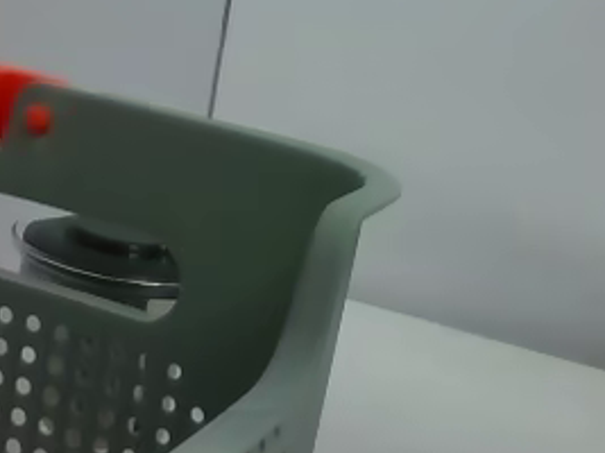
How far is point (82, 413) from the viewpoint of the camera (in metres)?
0.419

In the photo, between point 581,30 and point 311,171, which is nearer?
point 311,171

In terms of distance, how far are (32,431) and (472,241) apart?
522mm

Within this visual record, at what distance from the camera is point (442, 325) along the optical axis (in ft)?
3.044

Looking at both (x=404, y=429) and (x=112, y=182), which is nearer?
(x=112, y=182)

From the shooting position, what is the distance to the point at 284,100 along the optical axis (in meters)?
0.925

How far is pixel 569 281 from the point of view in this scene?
89.3cm

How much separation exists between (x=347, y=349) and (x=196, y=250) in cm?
42.8

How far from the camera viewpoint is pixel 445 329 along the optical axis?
0.888 m

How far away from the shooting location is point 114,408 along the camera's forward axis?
41.4 cm

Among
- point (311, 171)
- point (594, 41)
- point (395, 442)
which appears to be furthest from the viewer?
point (594, 41)

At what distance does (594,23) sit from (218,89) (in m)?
0.252

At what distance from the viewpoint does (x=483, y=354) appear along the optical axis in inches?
33.65

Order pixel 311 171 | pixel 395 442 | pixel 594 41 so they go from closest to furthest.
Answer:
pixel 311 171 < pixel 395 442 < pixel 594 41

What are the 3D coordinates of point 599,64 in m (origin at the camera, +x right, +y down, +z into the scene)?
(0.185, -0.101, 0.860)

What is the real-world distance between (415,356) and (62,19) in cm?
33.9

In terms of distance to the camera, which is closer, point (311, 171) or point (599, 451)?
point (311, 171)

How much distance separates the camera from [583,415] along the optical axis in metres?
0.779

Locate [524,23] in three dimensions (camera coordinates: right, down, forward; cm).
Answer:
(14.0, -12.8, 86.8)

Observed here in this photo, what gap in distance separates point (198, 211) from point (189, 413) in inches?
2.36

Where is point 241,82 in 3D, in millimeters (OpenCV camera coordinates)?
(-41, -98, 930)

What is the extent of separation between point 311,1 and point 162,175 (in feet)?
1.728

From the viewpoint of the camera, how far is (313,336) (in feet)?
1.000
